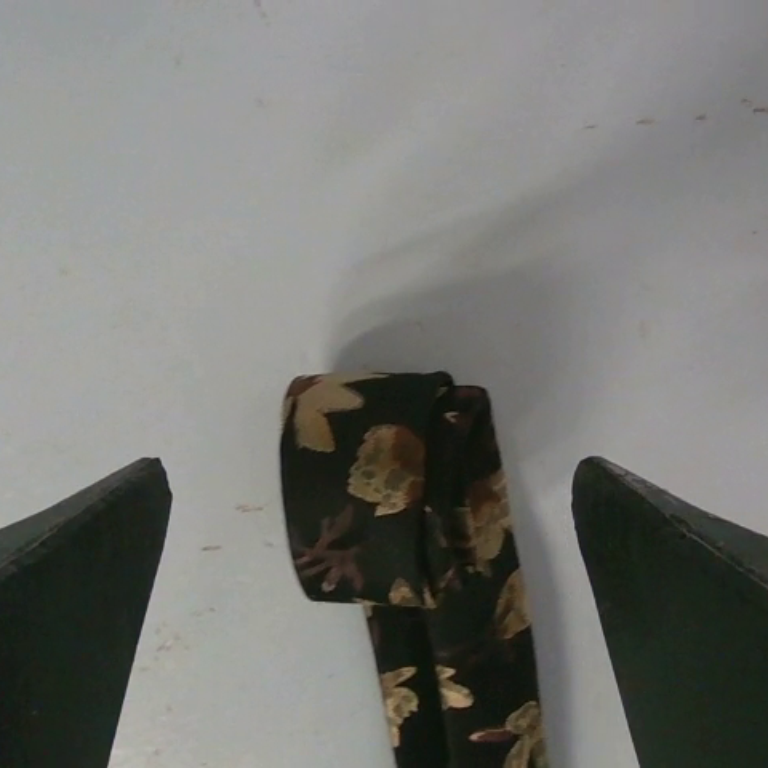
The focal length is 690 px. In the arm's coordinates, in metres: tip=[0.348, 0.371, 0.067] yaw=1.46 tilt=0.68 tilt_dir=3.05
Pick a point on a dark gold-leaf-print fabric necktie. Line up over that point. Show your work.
Dark gold-leaf-print fabric necktie: pixel (389, 455)
Spot straight below the gripper: (367, 445)
Error right in the image ≈ 0.005 m
Error up in the image ≈ -0.002 m
Image right, in the arm's axes = (cos(yaw), sin(yaw)) = (cos(1.46), sin(1.46)) = (0.111, 0.994)
Image up, in the arm's axes = (-sin(yaw), cos(yaw)) = (-0.994, 0.111)
Move = error right * image right + error up * image up = 0.005 * (0.111, 0.994) + (-0.002) * (-0.994, 0.111) = (0.003, 0.005) m
Target = tip + move = (0.348, 0.371) + (0.003, 0.005) = (0.351, 0.376) m
Length of the move = sqrt(0.003^2 + 0.005^2) = 0.006 m
Already lined up (within 0.02 m)? 0.006 < 0.02, so yes
